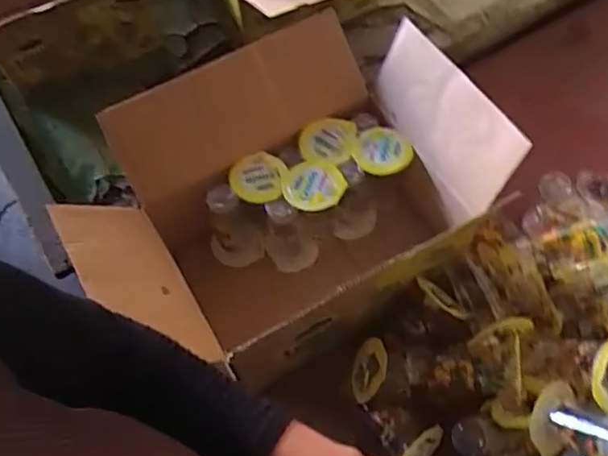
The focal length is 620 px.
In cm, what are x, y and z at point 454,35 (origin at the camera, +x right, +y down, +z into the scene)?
(24.5, -31.2, 100.4)

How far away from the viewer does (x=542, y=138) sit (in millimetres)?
971

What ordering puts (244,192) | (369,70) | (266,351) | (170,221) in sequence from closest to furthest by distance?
(266,351) → (244,192) → (170,221) → (369,70)

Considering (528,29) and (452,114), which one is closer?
(452,114)

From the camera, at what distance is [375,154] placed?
807 millimetres

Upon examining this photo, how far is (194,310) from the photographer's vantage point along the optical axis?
69.4 centimetres

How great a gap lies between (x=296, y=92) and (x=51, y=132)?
1.228ft

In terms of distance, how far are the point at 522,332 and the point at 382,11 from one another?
0.58m

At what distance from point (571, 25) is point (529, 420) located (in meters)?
0.68

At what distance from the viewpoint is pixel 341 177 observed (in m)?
0.77

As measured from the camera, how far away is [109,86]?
913 millimetres

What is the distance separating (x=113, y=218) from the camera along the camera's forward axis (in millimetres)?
697

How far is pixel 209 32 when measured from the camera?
1016 mm

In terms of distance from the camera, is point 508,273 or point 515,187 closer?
point 508,273

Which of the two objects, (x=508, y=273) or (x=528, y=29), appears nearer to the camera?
(x=508, y=273)

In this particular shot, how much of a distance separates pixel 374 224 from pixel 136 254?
13.22 inches

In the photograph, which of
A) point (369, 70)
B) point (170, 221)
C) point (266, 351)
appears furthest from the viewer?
point (369, 70)

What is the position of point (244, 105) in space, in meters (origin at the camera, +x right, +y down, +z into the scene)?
(-0.080, -0.165, 0.848)

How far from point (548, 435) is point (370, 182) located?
35.7 cm

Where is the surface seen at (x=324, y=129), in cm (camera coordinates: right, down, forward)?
(2.8, -12.9, 81.2)

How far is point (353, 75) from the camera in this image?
2.666 ft

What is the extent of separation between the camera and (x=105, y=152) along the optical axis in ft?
2.99

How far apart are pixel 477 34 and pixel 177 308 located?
25.62 inches
